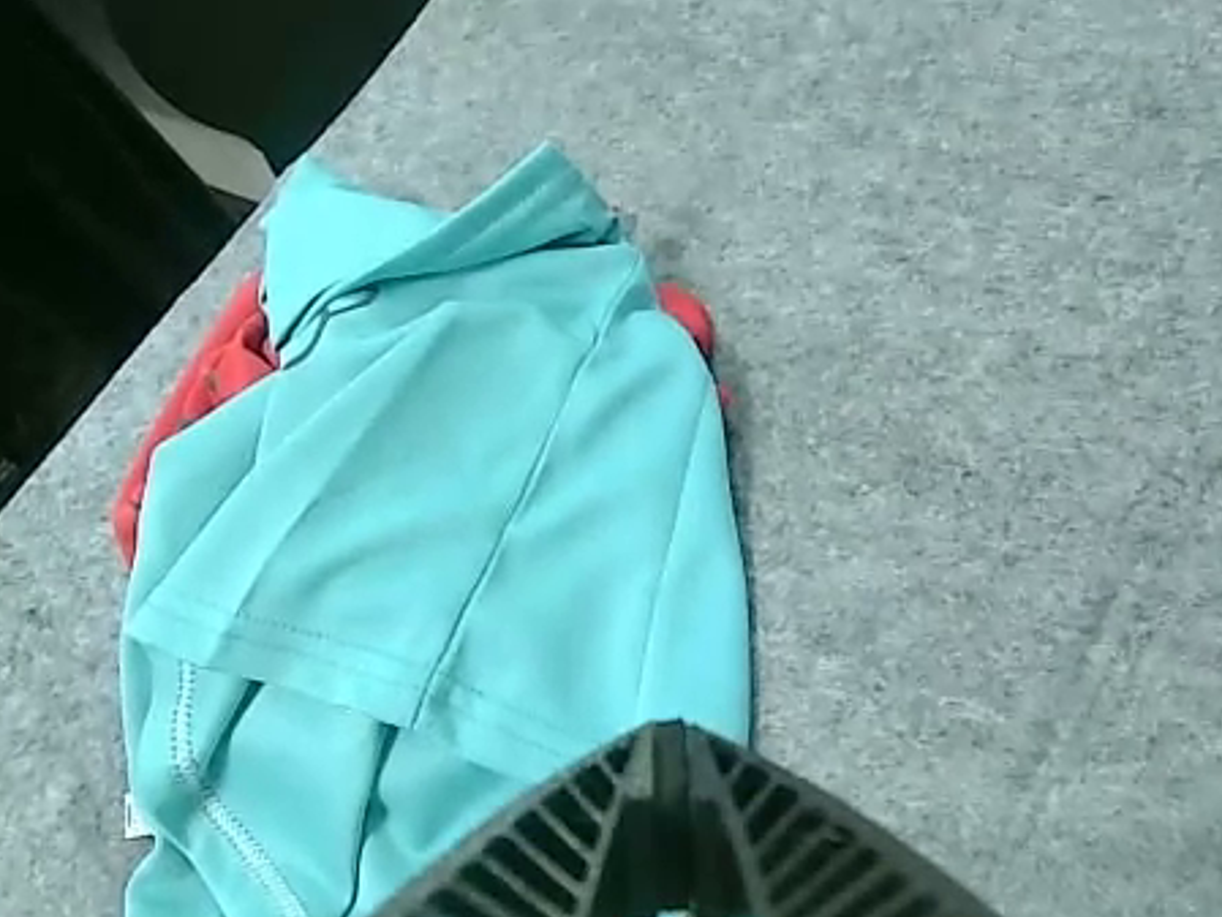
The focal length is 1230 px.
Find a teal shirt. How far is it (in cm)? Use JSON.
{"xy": [439, 545], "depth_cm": 34.4}
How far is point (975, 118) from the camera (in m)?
0.408
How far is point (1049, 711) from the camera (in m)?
0.308
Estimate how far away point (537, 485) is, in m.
0.353
